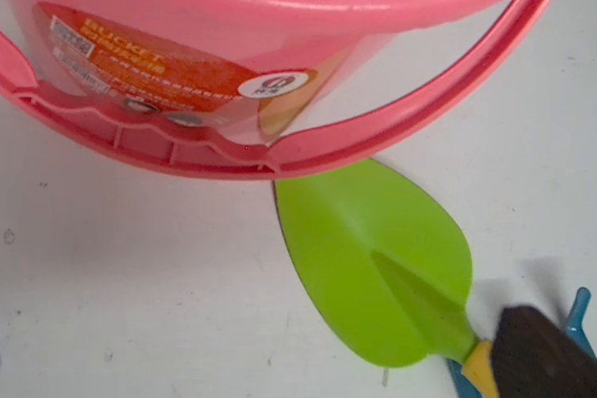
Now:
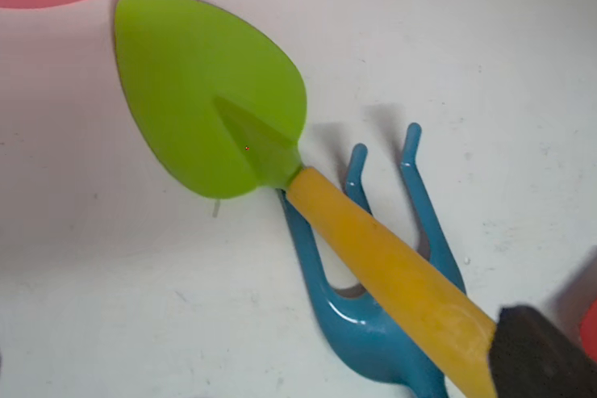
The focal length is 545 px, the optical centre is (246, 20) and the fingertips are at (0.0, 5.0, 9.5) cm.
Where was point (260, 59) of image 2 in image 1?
[417, 213]
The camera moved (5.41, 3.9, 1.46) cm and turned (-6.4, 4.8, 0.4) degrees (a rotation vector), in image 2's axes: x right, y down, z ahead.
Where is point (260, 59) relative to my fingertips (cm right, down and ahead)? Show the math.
In image 1: (417, 213)
Lens distortion: small
With the camera's turn undone = (417, 213) rotated by (6.4, -4.8, -0.4) degrees = (364, 142)
Parallax in x = 364 - 260 = 104 px
Pixels from centre = 364 - 246 = 118 px
Depth = (focal length * move right - pixels from centre * move ahead) / parallax = (545 * 5.41 - 118 * 1.46) / 104 = (2948.45 - 172.28) / 104 = 2776.17 / 104 = 26.7 cm
Right of the camera = (x - centre x) * depth / focal length = (260 - 246) * 26.7 / 545 = 0.7 cm
Down from the camera = (y - centre y) * depth / focal length = (59 - 20) * 26.7 / 545 = 1.9 cm
Offset = (right, down, depth) - fingertips = (0.7, 1.9, 26.7) - (0.0, 5.0, 9.5) = (0.7, -3.1, 17.2) cm
If I closed now, would that point be between the fingertips? no
